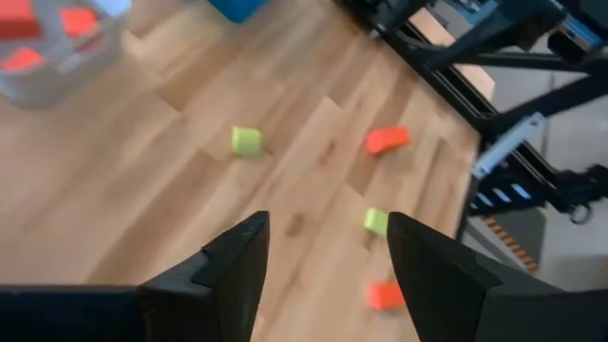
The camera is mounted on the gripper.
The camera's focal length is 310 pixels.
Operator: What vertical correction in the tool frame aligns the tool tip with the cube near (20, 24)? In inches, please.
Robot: Up by 3.6 in
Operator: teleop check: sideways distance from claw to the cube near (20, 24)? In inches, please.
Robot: Left by 11.2 in
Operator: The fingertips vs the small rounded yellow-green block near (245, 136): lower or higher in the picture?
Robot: Lower
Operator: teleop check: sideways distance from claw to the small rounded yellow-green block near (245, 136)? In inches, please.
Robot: Left by 3.3 in
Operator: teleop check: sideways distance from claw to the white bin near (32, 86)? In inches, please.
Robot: Left by 9.7 in
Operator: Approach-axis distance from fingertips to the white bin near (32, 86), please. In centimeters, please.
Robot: 17.6 cm
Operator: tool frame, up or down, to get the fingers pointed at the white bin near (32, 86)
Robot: Up
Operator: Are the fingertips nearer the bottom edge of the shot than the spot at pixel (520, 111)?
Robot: Yes
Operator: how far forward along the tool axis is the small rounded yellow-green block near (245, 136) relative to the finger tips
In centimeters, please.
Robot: 27.3 cm
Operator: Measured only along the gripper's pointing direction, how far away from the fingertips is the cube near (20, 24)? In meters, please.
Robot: 0.228 m
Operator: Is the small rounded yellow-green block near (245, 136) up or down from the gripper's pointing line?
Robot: Down
